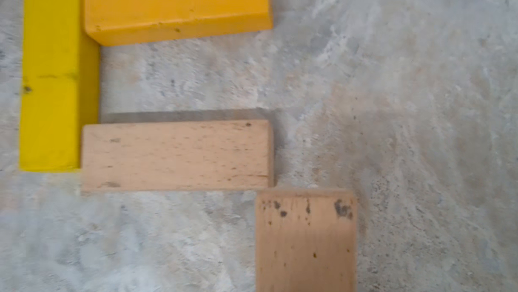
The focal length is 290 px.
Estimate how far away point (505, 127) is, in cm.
14.2
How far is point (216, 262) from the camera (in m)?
0.145
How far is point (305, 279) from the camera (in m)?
0.079
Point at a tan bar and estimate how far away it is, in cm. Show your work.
Pixel: (177, 154)
Edges: (81, 158), (273, 154)
Apparent span = √((273 - 81)² + (158 - 154)²) = 192 px
Real span ≈ 9.2 cm
Depth = focal length × real span / apparent span = 290 × 9.2 / 192 = 13.9 cm
